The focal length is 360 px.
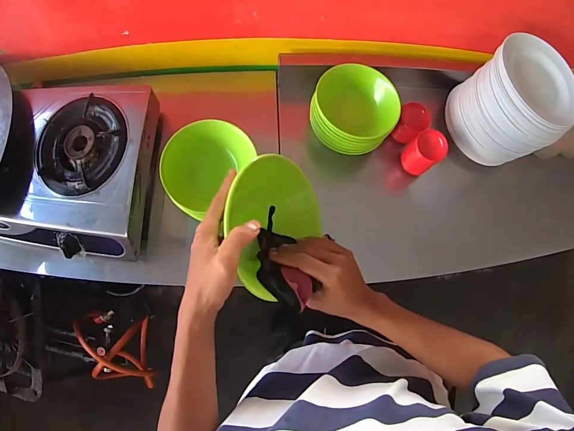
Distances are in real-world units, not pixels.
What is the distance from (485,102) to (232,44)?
0.569m

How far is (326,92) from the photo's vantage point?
26.13 inches

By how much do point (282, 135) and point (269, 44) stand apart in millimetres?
208

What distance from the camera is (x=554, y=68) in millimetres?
560

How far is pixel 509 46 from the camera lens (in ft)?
1.827

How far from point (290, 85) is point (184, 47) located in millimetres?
271

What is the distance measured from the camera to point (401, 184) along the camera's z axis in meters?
0.850

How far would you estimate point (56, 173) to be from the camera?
639 mm

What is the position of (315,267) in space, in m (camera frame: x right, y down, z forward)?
(0.034, 0.062, 0.429)

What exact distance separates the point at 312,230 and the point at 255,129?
1.323 ft

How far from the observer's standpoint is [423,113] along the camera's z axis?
0.730 m

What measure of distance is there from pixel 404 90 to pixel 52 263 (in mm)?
1025

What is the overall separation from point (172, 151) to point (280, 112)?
30.8cm

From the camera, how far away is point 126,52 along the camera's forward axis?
0.767 m

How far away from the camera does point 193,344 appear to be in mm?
364

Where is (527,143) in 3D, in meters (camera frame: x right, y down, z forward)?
(0.504, -0.131, 0.625)

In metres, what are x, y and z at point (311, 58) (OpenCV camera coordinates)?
(0.057, -0.351, 0.765)

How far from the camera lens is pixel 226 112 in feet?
2.751
